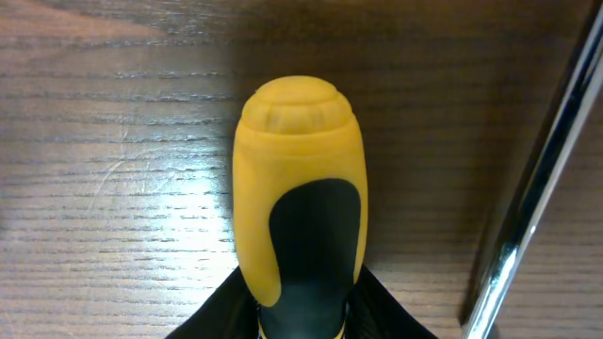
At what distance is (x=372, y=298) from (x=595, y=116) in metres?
0.074

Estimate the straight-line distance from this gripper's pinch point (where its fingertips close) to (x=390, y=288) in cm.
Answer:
3.0

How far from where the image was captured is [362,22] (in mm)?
71

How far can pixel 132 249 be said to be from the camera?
94 mm

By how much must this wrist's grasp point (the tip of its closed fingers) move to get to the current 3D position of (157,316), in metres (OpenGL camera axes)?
(-0.048, -0.016, -0.009)

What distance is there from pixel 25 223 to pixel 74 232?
0.048 feet

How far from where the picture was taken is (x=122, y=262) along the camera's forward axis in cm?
9.6

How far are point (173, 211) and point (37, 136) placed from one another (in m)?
0.041

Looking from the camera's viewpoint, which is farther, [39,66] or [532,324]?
[532,324]

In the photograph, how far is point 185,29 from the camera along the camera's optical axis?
0.236ft

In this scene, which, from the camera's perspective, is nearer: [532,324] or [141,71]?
[141,71]

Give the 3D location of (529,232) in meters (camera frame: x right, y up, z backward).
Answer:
(0.068, -0.019, -0.089)

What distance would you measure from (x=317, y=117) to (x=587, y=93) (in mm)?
69

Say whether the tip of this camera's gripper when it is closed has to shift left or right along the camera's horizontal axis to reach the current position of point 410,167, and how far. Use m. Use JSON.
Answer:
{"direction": "right", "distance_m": 0.031}

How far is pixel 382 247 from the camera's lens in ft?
0.303

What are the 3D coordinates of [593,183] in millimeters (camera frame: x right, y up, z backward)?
(81, -4, -84)

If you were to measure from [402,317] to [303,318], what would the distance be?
0.95 inches

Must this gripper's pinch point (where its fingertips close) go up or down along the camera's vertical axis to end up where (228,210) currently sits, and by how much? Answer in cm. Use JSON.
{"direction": "up", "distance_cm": 2.3}

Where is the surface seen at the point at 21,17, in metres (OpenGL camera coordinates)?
(-0.065, 0.035, -0.071)

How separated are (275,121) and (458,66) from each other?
0.153 feet

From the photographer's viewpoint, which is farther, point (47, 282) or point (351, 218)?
point (47, 282)

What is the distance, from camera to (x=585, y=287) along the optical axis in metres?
0.096

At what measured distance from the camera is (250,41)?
7.3cm

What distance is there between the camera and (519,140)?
80 mm

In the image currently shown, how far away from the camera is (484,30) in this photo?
0.232ft
